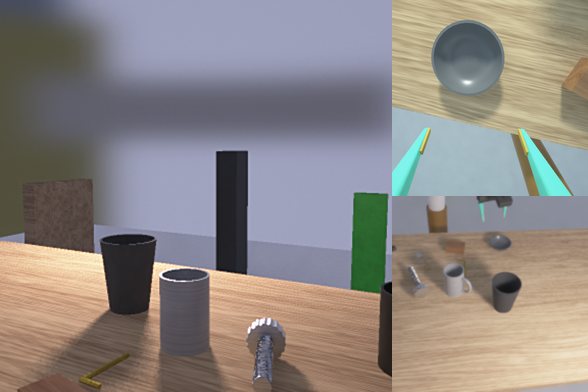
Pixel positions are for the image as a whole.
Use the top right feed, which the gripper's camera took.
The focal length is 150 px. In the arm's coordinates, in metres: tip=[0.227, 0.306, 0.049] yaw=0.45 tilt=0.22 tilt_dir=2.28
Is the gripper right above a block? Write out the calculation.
Block: at (587, 80)
Spot straight below the gripper: (478, 95)
Offset right in the picture ≈ 0.136 m
Offset up in the picture ≈ 0.032 m
Picture right, in the arm's axes = (cos(yaw), sin(yaw)) = (cos(0.45), sin(0.45)) = (0.900, 0.435)
Picture up, in the arm's axes = (-sin(yaw), cos(yaw)) = (-0.435, 0.900)
Move = offset right × picture right + offset up × picture up = 0.136 × (0.900, 0.435) + 0.032 × (-0.435, 0.900) = (0.108, 0.088) m
Goal = tip + move = (0.227, 0.306) + (0.108, 0.088) = (0.335, 0.394) m
Length of the move = √(0.108² + 0.088²) = 0.139 m
Lined up (within 0.02 m)? 0.139 ≥ 0.02, so no
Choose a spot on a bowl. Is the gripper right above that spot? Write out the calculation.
Bowl: at (467, 57)
Spot straight below the gripper: (478, 95)
Offset right in the picture ≈ -0.014 m
Offset up in the picture ≈ 0.056 m
Picture right, in the arm's axes = (cos(yaw), sin(yaw)) = (cos(0.45), sin(0.45)) = (0.900, 0.435)
Picture up, in the arm's axes = (-sin(yaw), cos(yaw)) = (-0.435, 0.900)
Move = offset right × picture right + offset up × picture up = -0.014 × (0.900, 0.435) + 0.056 × (-0.435, 0.900) = (-0.037, 0.044) m
Goal = tip + move = (0.227, 0.306) + (-0.037, 0.044) = (0.190, 0.350) m
Length of the move = √((-0.037)² + 0.044²) = 0.057 m
Lined up (within 0.02 m)? 0.057 ≥ 0.02, so no
